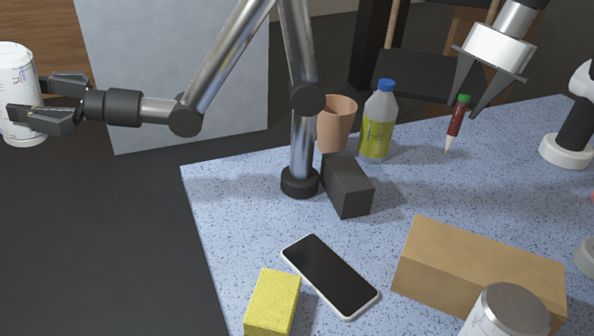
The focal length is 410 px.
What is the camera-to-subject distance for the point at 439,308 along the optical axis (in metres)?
0.569

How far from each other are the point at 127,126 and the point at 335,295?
0.406m

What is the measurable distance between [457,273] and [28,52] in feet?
2.146

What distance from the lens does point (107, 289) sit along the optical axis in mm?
1303

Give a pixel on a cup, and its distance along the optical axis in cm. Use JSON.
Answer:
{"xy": [335, 124], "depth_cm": 79.0}

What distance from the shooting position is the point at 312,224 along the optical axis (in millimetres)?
690

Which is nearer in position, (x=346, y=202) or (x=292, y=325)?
(x=292, y=325)

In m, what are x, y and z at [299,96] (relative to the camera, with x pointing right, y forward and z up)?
(0.004, 0.610, 0.107)

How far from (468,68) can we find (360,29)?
1781 millimetres

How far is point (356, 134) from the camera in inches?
36.10

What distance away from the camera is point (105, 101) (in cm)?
61.1

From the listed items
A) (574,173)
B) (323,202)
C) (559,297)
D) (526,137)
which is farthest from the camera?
(526,137)

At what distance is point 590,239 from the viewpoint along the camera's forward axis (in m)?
0.651

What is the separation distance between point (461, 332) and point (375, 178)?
0.346 metres

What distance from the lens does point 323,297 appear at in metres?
0.569

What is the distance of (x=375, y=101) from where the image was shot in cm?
76.5

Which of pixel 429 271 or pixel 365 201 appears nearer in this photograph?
pixel 429 271

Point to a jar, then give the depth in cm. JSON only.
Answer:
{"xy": [18, 92], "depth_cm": 57.3}

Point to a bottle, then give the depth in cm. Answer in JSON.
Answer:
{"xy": [377, 124], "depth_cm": 77.5}

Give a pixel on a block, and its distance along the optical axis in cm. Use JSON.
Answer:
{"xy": [346, 185], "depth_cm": 67.7}

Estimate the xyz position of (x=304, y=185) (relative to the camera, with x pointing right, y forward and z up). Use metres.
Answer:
(0.013, 0.716, -0.030)
